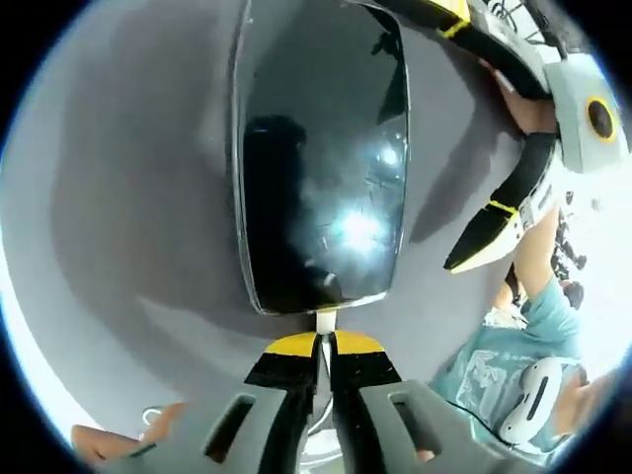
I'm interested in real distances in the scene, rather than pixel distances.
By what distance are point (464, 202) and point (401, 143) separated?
2.46 inches

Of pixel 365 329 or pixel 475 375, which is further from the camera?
pixel 475 375

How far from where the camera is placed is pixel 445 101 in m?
0.08

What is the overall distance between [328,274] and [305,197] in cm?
3.3

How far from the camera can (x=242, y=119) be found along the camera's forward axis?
5.7 cm

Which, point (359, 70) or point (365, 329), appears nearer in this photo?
point (359, 70)

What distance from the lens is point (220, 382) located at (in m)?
0.09

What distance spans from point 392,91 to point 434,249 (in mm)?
84

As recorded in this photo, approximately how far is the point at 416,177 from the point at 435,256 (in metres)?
0.05

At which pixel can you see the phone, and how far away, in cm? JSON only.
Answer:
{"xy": [321, 158], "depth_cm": 6.9}

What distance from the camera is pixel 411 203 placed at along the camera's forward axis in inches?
3.56

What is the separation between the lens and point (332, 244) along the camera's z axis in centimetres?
8.1

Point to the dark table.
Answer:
(128, 197)

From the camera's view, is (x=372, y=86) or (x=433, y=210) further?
(x=433, y=210)

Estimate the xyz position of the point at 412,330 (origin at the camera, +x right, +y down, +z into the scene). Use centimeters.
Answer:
(6.4, 6.4, 12.5)

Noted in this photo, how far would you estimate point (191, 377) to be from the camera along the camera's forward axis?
85 millimetres

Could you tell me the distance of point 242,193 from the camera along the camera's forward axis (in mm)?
66

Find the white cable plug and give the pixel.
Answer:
(325, 322)

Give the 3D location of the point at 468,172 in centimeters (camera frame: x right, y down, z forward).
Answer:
(8.8, -3.9, 9.7)

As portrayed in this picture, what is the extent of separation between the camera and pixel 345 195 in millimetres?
76
